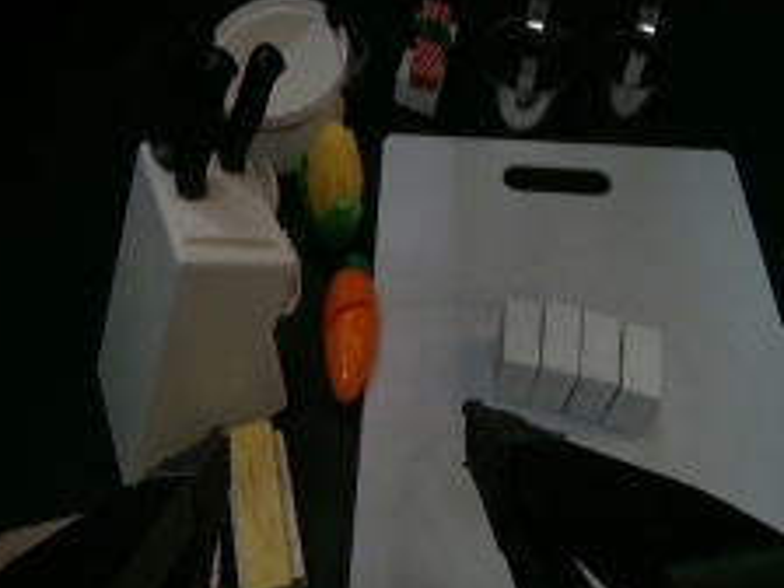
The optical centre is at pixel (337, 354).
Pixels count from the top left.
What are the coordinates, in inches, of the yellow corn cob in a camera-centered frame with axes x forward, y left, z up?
(14.5, 0.1, 3.7)

